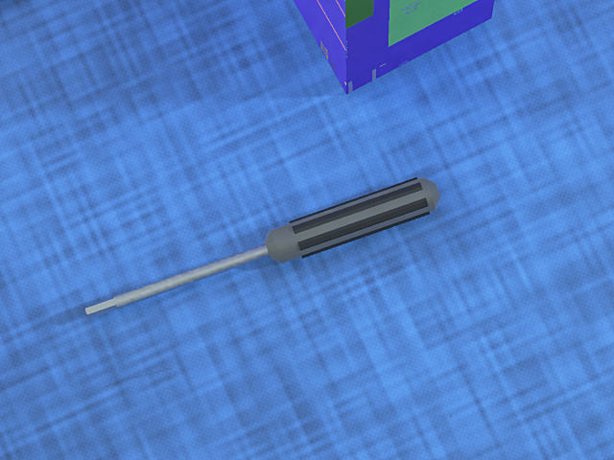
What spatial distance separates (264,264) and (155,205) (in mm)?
41

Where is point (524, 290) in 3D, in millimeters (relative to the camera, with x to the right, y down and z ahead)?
(72, 20, 910)

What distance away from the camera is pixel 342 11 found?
84.2 cm

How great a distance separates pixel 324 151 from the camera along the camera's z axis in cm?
92.3

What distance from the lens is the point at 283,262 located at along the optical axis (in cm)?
90.7

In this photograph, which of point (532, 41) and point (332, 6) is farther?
point (532, 41)

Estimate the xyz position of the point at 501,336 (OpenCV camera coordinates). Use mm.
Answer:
(64, 35, 907)

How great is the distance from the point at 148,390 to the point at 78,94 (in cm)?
10.4

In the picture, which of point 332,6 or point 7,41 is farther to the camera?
point 7,41

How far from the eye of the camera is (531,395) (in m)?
0.902

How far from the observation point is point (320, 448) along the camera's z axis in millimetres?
900

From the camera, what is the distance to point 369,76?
920mm

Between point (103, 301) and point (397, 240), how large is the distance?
100 mm

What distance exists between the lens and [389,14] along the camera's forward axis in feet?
2.836

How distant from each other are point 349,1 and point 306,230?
102 millimetres

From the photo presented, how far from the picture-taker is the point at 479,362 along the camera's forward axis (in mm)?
905

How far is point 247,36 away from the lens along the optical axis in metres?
0.932

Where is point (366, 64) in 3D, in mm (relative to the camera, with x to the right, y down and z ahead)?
(20, -54, 905)

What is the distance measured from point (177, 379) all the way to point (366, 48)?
0.412 feet

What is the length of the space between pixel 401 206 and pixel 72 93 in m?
0.119
